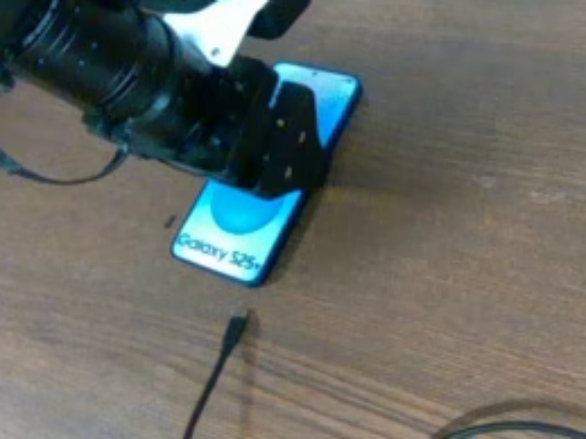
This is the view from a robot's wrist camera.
[request] camera to the spot at pixel (342, 247) distance pls
I need it in mm. Reply in plain English.
[reply] The distance between the lens and the spot at pixel (342, 247) is 459 millimeters.
[request] The spot at pixel (277, 234) or the spot at pixel (12, 155), farther from camera? Reply in plain English.
[reply] Between the spot at pixel (277, 234) and the spot at pixel (12, 155), the more distant from the lens is the spot at pixel (12, 155).
[request] Tell me the distance from the viewpoint to the spot at pixel (118, 317). I need it in mm. Reply in plain English.
[reply] The depth of the spot at pixel (118, 317) is 504 millimeters.
[request] the spot at pixel (283, 360) further than 740 millimeters from cam
Yes or no?
[reply] No.
[request] What is the depth value of the spot at pixel (516, 82)? I need it in mm. Reply in plain English.
[reply] The spot at pixel (516, 82) has a depth from the camera of 461 millimeters.
[request] Could you estimate how far the spot at pixel (501, 141) is from the camera? I need it in mm. Reply in plain English.
[reply] The z-distance from the camera to the spot at pixel (501, 141) is 447 millimeters.
